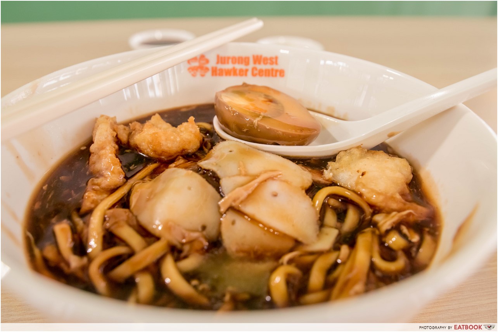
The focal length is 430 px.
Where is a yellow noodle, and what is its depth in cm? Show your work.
Pixel: (104, 207)
Edges: (87, 252), (155, 163)
Apparent size = √((155 − 87)² + (252 − 163)²) = 112 px
Actual size ≈ 4.2 cm
Depth = focal length × actual size ÷ apparent size = 430 × 4.2 ÷ 112 = 16.1 cm
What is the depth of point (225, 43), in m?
0.25
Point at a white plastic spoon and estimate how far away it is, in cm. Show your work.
Pixel: (380, 122)
Edges: (223, 138), (496, 84)
Apparent size = √((496 − 223)² + (138 − 84)²) = 278 px
Actual size ≈ 13.2 cm
Depth = focal length × actual size ÷ apparent size = 430 × 13.2 ÷ 278 = 20.4 cm
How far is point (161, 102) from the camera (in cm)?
24.6
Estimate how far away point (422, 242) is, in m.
0.16
